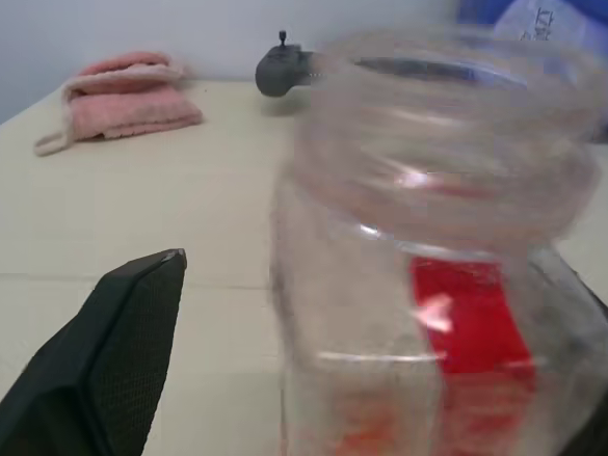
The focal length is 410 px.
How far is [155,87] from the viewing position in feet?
1.510

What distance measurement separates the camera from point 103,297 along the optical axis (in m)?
0.070

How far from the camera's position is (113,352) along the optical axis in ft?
0.207

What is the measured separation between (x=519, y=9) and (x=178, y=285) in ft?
1.314

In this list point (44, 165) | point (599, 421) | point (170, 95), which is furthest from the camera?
point (170, 95)

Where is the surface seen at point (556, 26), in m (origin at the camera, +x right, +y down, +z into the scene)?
(0.222, -0.178, 0.360)

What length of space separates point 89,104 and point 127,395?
15.95 inches

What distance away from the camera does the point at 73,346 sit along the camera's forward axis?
0.199ft

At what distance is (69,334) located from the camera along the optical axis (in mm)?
63

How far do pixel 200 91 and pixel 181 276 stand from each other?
454 mm

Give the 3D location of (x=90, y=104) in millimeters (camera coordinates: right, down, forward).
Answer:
(-210, -122, 396)

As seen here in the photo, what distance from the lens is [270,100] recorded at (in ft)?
1.584

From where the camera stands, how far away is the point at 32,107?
1.456ft

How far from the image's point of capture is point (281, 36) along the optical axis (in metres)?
0.436

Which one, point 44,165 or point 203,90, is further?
point 203,90

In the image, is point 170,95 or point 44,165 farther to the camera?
point 170,95

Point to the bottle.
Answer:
[429,287]
